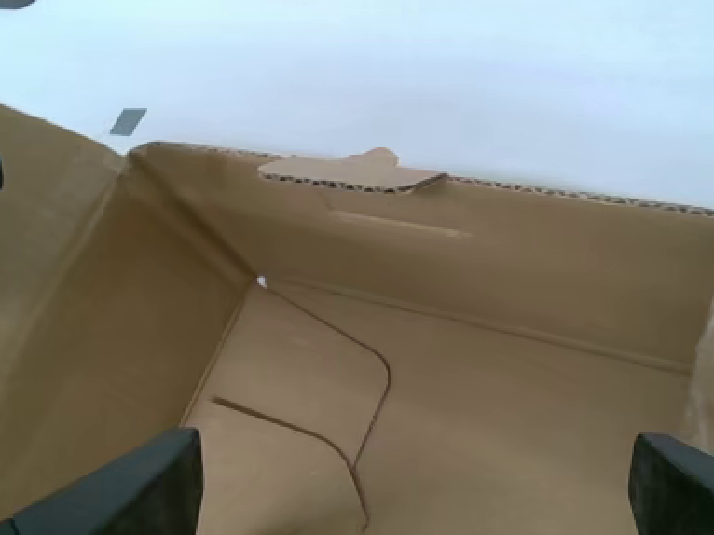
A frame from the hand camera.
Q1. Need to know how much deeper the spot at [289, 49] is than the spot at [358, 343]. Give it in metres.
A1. Around 0.159 metres

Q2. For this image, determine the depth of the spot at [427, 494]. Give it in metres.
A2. Around 0.274 metres

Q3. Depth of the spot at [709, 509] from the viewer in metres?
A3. Around 0.083 metres

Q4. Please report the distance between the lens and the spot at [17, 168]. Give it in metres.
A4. Around 0.271 metres

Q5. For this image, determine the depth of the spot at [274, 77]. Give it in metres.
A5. Around 0.474 metres

